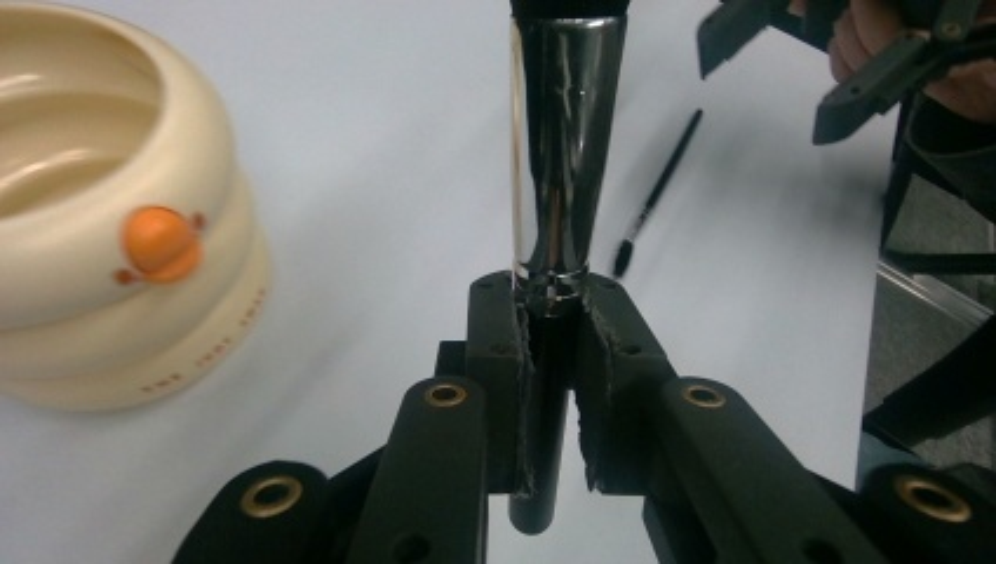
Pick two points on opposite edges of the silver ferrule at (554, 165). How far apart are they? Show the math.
Actual size ≈ 1.4 cm
Opposite edges: (513, 165), (604, 165)
Apparent size = 604 - 513 = 91 px
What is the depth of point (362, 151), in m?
0.275
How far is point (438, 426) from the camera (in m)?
0.066
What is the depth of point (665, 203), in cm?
30.8
